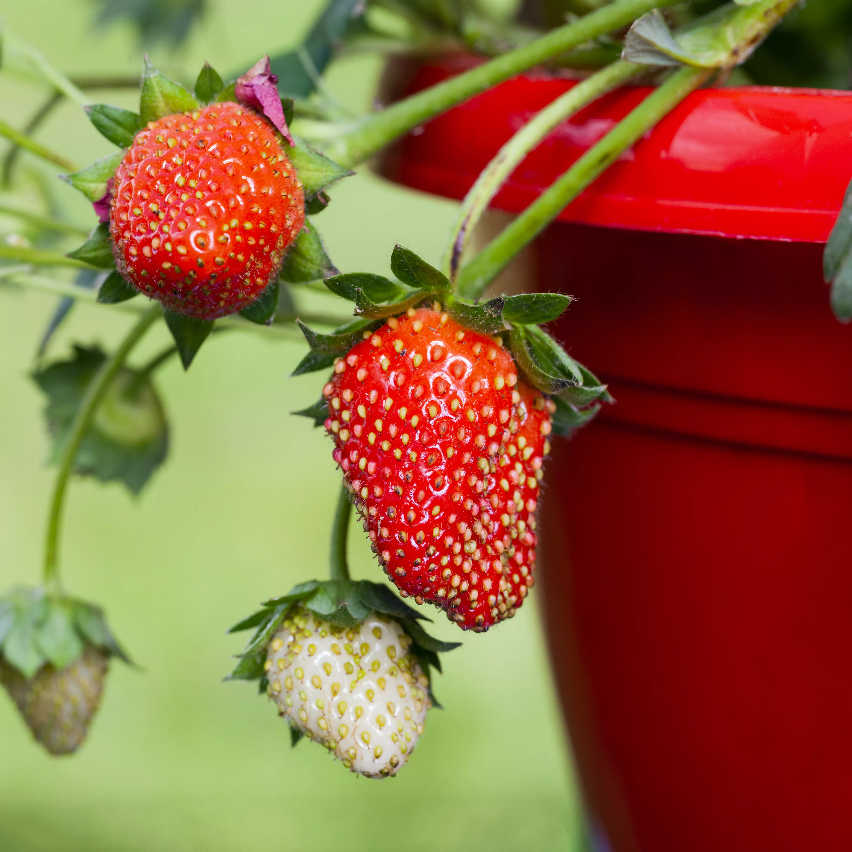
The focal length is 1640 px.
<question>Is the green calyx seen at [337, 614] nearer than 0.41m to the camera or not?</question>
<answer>yes</answer>
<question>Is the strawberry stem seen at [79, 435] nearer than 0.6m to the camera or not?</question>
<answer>yes</answer>
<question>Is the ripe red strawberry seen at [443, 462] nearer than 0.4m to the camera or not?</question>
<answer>yes</answer>
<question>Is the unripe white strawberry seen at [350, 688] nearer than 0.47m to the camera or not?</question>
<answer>yes</answer>
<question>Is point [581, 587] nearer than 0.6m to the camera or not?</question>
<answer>yes</answer>
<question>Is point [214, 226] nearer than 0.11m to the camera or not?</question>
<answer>no</answer>
